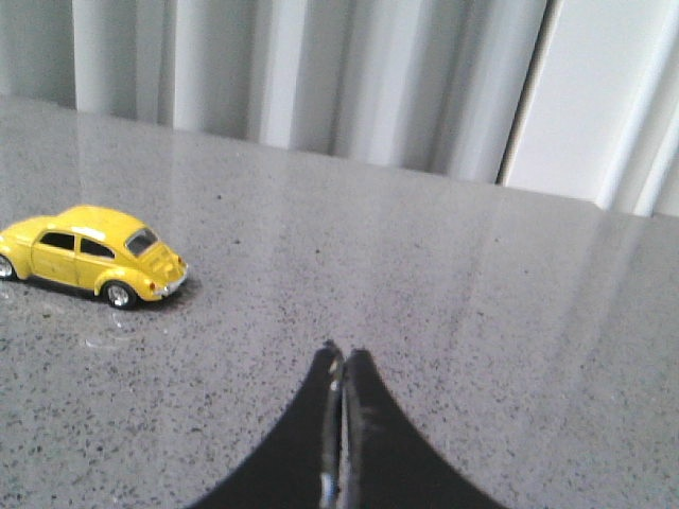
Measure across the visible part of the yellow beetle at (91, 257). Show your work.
Actual span ≈ 4.7 cm
Edge pixels: (84, 287), (104, 208)
Apparent span = √((104 − 84)² + (287 − 208)²) = 81 px
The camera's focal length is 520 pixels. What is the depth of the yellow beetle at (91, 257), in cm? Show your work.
Distance = focal length × actual span / apparent span = 520 × 4.7 / 81 = 30.2 cm
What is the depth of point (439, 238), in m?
0.461
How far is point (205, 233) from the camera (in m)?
0.389
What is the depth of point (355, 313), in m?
0.319
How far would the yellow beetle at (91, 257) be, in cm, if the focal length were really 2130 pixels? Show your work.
Distance = focal length × actual span / apparent span = 2130 × 4.7 / 81 = 123.6 cm
